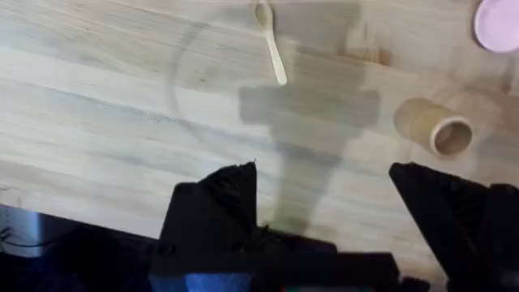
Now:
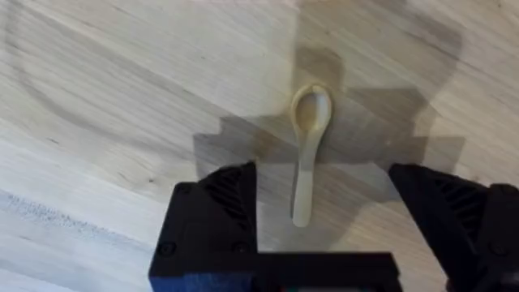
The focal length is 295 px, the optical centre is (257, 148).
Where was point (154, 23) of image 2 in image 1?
out of view
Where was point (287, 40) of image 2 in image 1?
out of view
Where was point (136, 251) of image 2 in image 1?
[204, 132]
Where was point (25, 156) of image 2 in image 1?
[145, 84]
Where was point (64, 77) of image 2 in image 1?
[157, 36]
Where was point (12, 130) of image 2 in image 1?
[139, 71]
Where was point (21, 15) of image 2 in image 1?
[139, 13]
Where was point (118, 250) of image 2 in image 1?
[194, 134]
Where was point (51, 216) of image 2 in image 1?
[159, 119]
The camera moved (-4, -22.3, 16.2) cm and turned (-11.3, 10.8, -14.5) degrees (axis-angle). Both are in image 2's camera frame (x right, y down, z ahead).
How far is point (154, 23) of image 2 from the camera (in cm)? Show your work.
In image 1: out of view, so can't triangulate
Depth ~ 16.0 cm
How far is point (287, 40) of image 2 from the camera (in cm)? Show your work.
In image 1: out of view, so can't triangulate
Depth ~ 16.4 cm
